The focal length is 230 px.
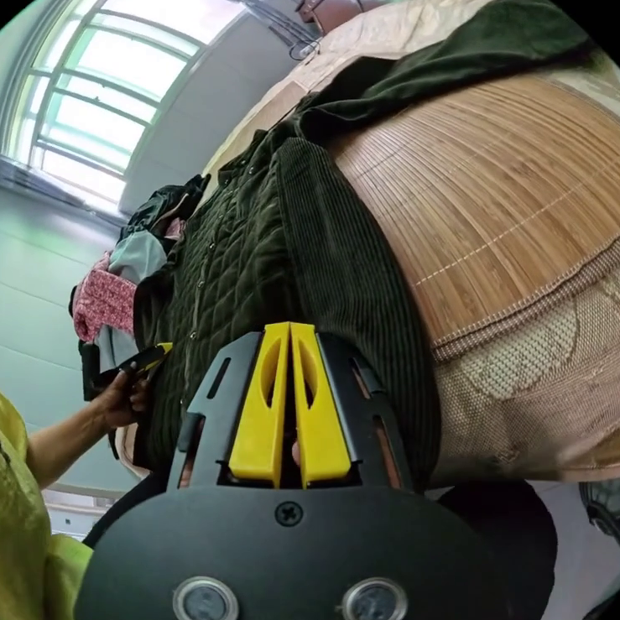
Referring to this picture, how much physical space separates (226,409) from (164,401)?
391 millimetres

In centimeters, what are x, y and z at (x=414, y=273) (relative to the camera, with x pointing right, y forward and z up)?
(6.5, 13.8, 2.4)

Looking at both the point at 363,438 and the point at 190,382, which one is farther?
the point at 190,382

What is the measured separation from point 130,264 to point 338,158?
857 millimetres

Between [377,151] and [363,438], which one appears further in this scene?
[377,151]

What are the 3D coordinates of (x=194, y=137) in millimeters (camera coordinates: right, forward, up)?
(-1023, 1685, 1627)

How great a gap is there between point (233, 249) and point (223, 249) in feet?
0.195

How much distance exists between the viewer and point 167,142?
1660mm

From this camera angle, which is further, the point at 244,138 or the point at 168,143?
the point at 168,143

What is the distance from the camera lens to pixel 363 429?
0.067m

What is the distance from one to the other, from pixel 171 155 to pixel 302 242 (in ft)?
8.294

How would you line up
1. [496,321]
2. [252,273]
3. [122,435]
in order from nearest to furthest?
[496,321] → [252,273] → [122,435]

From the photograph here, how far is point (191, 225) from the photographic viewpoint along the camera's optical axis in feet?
2.177

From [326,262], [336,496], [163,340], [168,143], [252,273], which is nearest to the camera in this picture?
[336,496]

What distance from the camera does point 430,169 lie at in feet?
0.516

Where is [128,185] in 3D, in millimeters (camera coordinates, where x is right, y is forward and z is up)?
(-1917, 1888, 1413)

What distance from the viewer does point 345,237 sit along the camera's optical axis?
0.525 ft

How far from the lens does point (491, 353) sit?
0.093 meters

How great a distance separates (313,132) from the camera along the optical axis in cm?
28.4

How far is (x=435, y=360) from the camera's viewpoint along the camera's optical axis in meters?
0.112

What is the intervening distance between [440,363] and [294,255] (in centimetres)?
13.2

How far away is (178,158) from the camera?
5.926ft

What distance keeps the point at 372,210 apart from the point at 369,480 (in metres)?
0.191
